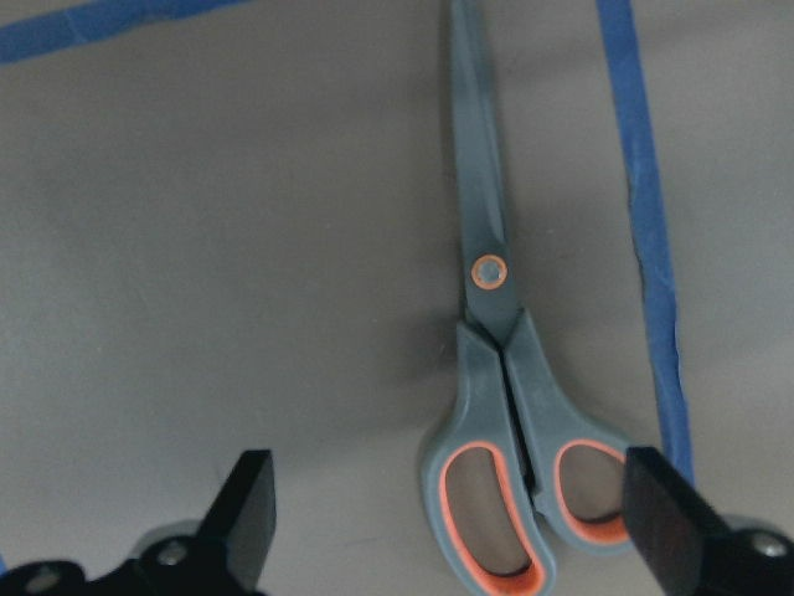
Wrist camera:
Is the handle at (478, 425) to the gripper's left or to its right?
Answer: right
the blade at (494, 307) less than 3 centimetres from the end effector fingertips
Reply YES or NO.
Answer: NO
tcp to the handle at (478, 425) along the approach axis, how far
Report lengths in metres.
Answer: 0.027 metres
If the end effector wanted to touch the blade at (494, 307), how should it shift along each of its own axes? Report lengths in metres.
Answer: right: 0.017 metres; up: 0.053 metres; forward: 0.027 metres
